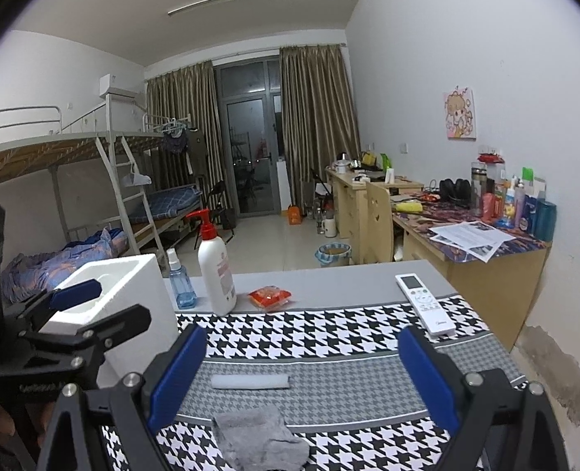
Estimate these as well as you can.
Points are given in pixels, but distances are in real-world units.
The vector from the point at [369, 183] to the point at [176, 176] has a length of 3.50 metres.
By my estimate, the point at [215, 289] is 0.44 metres from the camera.
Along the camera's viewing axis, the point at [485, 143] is 0.94 metres out.
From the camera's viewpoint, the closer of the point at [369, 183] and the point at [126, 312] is the point at [126, 312].
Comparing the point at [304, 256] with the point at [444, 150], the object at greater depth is the point at [304, 256].
